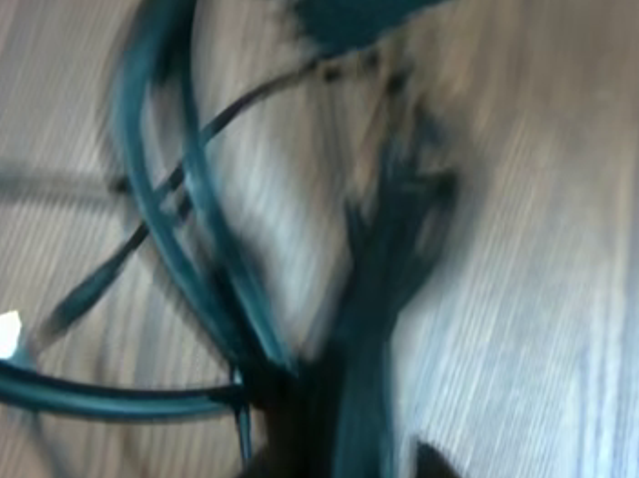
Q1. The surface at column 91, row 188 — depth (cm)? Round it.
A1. Seen from the camera, the surface at column 91, row 188 lies at a depth of 35 cm.

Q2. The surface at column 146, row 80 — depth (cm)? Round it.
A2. Seen from the camera, the surface at column 146, row 80 lies at a depth of 36 cm.

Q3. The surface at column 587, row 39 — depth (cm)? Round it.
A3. Seen from the camera, the surface at column 587, row 39 lies at a depth of 37 cm.

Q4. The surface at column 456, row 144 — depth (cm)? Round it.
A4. Seen from the camera, the surface at column 456, row 144 lies at a depth of 36 cm.

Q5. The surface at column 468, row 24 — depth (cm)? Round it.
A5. Seen from the camera, the surface at column 468, row 24 lies at a depth of 37 cm.

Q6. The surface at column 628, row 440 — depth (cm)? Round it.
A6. Seen from the camera, the surface at column 628, row 440 lies at a depth of 33 cm.

